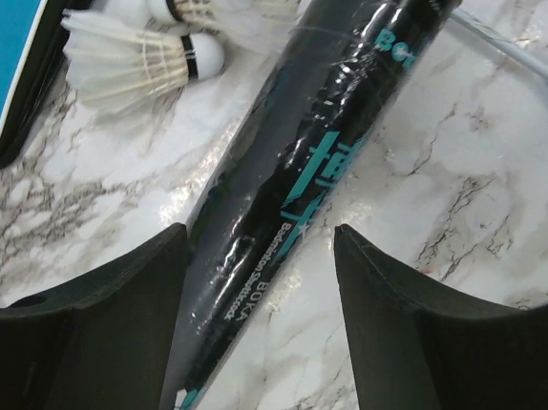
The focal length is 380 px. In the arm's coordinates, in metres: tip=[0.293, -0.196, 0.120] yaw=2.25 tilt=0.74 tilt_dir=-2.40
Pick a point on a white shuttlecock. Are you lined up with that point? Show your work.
White shuttlecock: at (122, 67)
Spot straight below the gripper: (268, 212)
Offset right in the image ≈ -0.078 m
Offset up in the image ≈ 0.075 m
Image right, in the arm's axes = (cos(yaw), sin(yaw)) = (cos(2.25), sin(2.25)) = (-0.628, 0.778)
Image up, in the arm's axes = (-sin(yaw), cos(yaw)) = (-0.778, -0.628)
Move = offset right * image right + offset up * image up = -0.078 * (-0.628, 0.778) + 0.075 * (-0.778, -0.628) = (-0.009, -0.108) m
Target = tip + move = (0.293, -0.196) + (-0.009, -0.108) = (0.284, -0.304) m
Distance to move = sqrt((-0.009)^2 + (-0.108)^2) = 0.108 m
Lined up (within 0.02 m)? 0.108 >= 0.02, so no
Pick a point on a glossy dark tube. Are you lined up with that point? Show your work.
Glossy dark tube: at (381, 7)
Spot straight below the gripper: (268, 212)
Offset right in the image ≈ 0.052 m
Offset up in the image ≈ 0.096 m
Image right, in the arm's axes = (cos(yaw), sin(yaw)) = (cos(2.25), sin(2.25)) = (-0.628, 0.778)
Image up, in the arm's axes = (-sin(yaw), cos(yaw)) = (-0.778, -0.628)
Move = offset right * image right + offset up * image up = 0.052 * (-0.628, 0.778) + 0.096 * (-0.778, -0.628) = (-0.107, -0.020) m
Target = tip + move = (0.293, -0.196) + (-0.107, -0.020) = (0.186, -0.216) m
Distance to move = sqrt((-0.107)^2 + (-0.020)^2) = 0.109 m
Lined up (within 0.02 m)? 0.109 >= 0.02, so no
